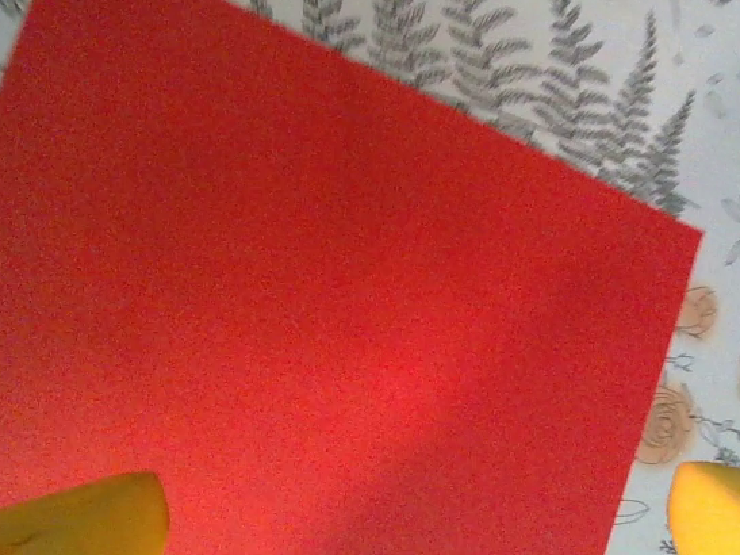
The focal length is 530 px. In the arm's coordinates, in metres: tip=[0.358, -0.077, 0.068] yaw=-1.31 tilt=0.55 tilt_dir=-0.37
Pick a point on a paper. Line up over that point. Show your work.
Paper: pixel (321, 328)
Spot straight below the gripper: (351, 427)
Gap right in the image ~ -0.007 m
Gap up in the image ~ 0.027 m
Image right, in the arm's axes = (cos(yaw), sin(yaw)) = (cos(-1.31), sin(-1.31)) = (0.258, -0.966)
Image up, in the arm's axes = (-sin(yaw), cos(yaw)) = (0.966, 0.258)
Move = gap right * image right + gap up * image up = -0.007 * (0.258, -0.966) + 0.027 * (0.966, 0.258) = (0.024, 0.014) m
Target = tip + move = (0.358, -0.077) + (0.024, 0.014) = (0.382, -0.063) m
Distance to move = sqrt(0.024**2 + 0.014**2) = 0.028 m
Lined up to begin with (within 0.02 m)? 0.028 >= 0.02, so no
